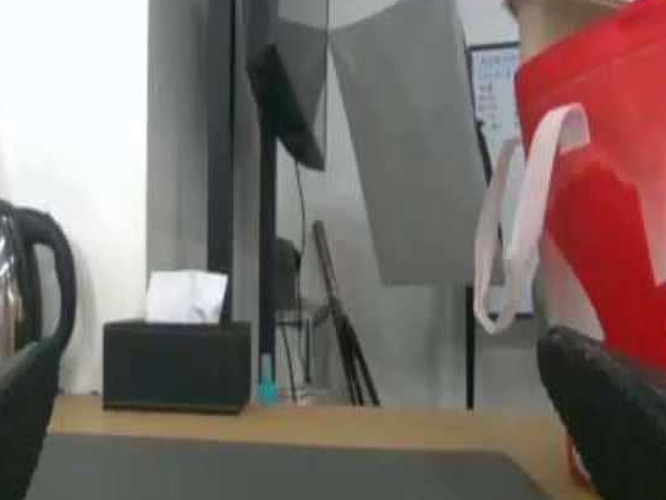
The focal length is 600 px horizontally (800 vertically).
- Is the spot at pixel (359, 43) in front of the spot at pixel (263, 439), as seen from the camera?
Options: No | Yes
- No
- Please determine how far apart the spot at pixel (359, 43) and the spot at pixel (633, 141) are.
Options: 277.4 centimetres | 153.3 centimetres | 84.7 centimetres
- 153.3 centimetres
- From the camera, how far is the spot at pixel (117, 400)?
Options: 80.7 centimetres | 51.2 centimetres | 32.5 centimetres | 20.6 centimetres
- 80.7 centimetres
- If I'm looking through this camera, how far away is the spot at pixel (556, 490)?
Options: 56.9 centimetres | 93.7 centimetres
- 56.9 centimetres
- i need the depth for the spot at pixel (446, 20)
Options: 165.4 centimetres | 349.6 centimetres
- 165.4 centimetres
